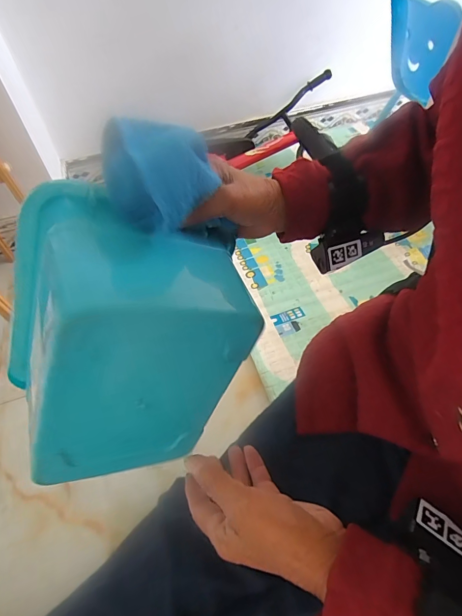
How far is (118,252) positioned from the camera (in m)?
0.289

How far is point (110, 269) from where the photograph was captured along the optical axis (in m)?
0.291

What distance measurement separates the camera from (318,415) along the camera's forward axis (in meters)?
0.347

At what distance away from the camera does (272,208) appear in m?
0.311

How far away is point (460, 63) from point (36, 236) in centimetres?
27.9

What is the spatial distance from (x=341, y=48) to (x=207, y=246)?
1.376 m

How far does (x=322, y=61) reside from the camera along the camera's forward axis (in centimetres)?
128.5

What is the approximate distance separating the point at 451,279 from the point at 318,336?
25.5 cm

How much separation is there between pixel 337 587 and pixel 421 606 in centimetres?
4.3

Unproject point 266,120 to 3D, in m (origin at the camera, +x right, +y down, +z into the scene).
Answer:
(0.135, -0.709, 1.319)

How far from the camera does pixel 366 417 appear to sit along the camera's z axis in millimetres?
290

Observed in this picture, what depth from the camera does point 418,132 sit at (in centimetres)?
30.3

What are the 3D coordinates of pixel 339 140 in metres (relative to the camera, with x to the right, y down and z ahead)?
(0.465, -0.713, 1.477)

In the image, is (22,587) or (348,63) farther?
(348,63)

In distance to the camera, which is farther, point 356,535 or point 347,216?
point 347,216

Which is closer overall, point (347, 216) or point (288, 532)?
point (288, 532)

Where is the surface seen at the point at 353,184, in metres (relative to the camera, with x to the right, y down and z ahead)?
(0.116, -0.117, 0.328)

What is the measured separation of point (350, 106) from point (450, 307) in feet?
5.094

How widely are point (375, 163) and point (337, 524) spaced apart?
0.950 ft

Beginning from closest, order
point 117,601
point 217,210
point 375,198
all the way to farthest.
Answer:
point 217,210 < point 375,198 < point 117,601

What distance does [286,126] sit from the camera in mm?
1411

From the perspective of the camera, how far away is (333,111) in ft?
4.623

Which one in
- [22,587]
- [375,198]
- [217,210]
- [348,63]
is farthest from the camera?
[348,63]
